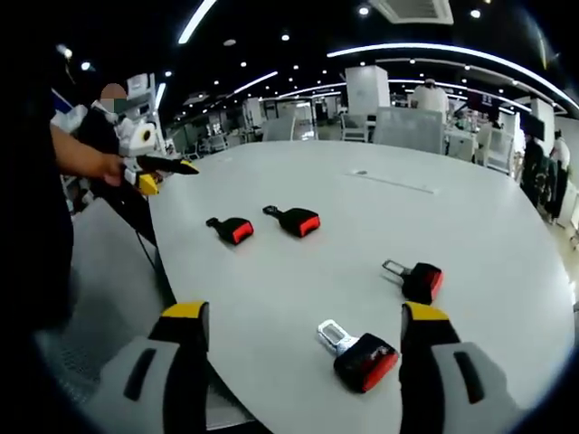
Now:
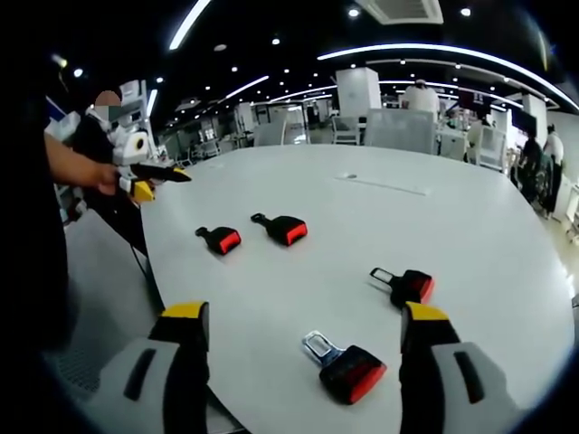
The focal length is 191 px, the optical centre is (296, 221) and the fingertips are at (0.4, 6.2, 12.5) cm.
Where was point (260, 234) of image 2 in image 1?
[272, 226]
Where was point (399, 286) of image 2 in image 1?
[410, 278]
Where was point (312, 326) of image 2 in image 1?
[326, 316]
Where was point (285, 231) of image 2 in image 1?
[298, 222]
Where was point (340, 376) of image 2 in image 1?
[354, 364]
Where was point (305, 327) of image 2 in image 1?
[318, 318]
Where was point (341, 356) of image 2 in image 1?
[355, 344]
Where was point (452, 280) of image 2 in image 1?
[460, 276]
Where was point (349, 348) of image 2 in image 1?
[363, 336]
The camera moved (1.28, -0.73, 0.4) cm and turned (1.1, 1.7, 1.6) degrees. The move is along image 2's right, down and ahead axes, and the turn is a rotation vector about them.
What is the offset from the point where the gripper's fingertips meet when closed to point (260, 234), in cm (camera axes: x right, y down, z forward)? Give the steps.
In image 1: (272, 226)
Lens distortion: small
With the camera's turn undone = (272, 226) rotated by (-1.1, -1.7, -1.6) degrees = (266, 230)
Parallax in x = 266 - 260 = 6 px, too small to triangulate
Depth ≈ 37.3 cm
Right of the camera = (x - centre x) × depth / focal length = (260 - 296) × 37.3 / 191 = -7.0 cm
Down from the camera = (y - centre y) × depth / focal length = (234 - 221) × 37.3 / 191 = 2.5 cm
From the fingertips = (right, down, depth) - fingertips = (-7.0, 2.5, 37.3) - (0.4, 6.2, 12.5) = (-7.4, -3.7, 24.8) cm
Would the fingertips close on that exact spot? no
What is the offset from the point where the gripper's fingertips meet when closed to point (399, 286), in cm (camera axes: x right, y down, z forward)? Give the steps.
In image 1: (410, 278)
Lens distortion: too large to triangulate
Depth ≈ 19.3 cm
Right of the camera ≈ 12.2 cm
Down from the camera ≈ 7.6 cm
From the fingertips = (right, down, depth) - fingertips = (12.2, 7.6, 19.3) - (0.4, 6.2, 12.5) = (11.8, 1.4, 6.8) cm
Would the fingertips close on that exact spot? no
